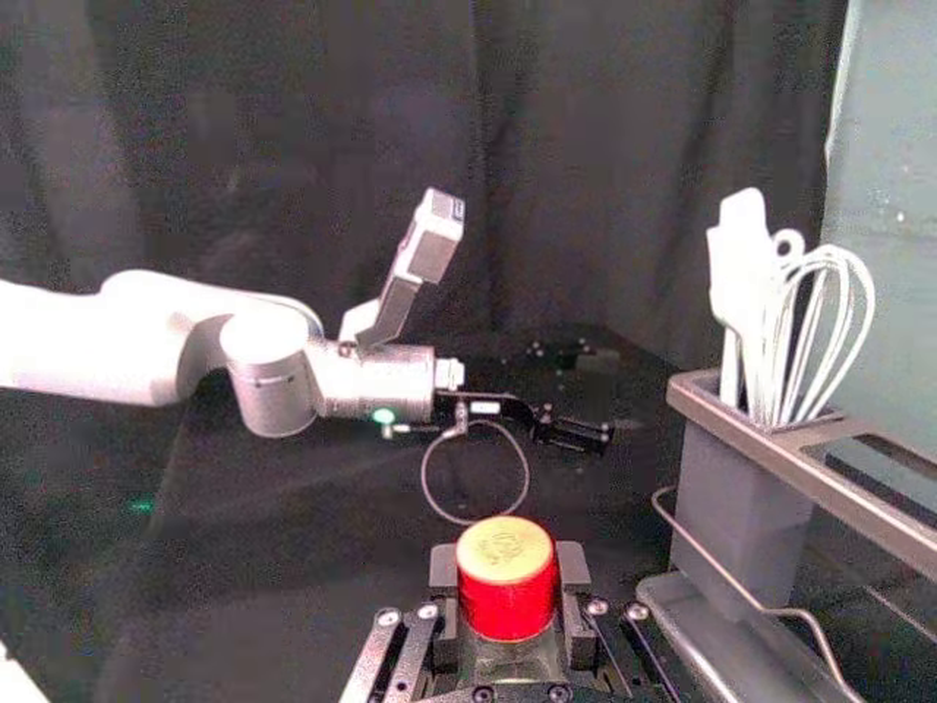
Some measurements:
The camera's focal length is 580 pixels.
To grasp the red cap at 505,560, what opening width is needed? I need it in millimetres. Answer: 24 mm
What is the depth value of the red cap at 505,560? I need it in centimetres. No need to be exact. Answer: 14 cm
